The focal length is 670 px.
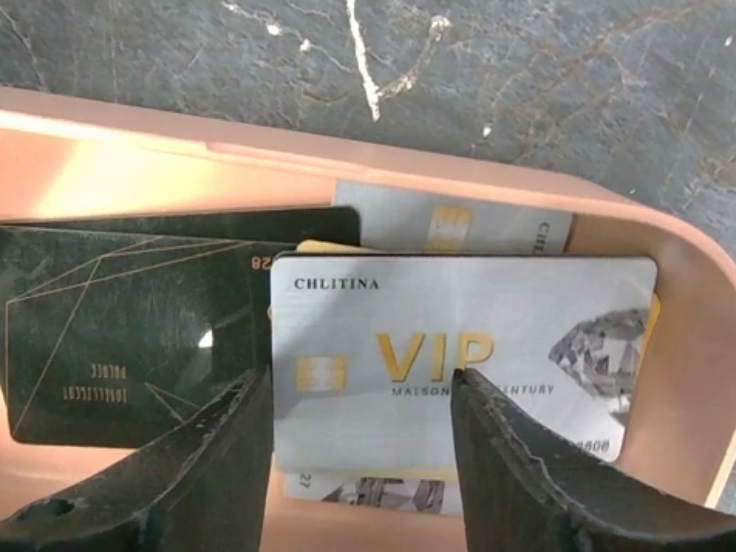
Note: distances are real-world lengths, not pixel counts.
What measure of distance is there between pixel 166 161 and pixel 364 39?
0.160ft

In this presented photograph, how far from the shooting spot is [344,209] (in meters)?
0.145

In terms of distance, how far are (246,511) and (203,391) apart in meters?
0.048

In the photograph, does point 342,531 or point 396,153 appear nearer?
point 396,153

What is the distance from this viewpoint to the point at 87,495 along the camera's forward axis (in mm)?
79

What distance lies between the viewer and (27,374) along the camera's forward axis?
15.2cm

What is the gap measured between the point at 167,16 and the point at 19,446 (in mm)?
106

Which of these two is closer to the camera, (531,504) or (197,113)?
(531,504)

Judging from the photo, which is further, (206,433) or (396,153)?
(396,153)

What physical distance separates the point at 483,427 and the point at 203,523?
0.156ft

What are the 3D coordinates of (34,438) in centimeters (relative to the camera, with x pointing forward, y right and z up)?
(15.7, -7.9, -3.9)

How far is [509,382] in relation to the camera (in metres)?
0.153

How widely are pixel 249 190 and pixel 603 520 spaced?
102mm

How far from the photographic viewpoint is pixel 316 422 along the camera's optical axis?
154mm

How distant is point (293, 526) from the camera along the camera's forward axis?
0.534 ft

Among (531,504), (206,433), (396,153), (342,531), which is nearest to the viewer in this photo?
(531,504)

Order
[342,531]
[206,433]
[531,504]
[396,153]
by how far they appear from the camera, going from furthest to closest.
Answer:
[342,531] > [396,153] > [206,433] > [531,504]

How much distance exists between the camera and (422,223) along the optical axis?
147mm

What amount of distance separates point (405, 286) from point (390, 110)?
3.9 cm

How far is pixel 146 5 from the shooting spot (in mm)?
137

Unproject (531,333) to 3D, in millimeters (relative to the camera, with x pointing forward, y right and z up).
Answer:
(150, 37, -13)

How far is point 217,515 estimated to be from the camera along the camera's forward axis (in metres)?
0.092

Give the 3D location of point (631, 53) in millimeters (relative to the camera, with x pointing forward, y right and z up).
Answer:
(148, 58, 49)
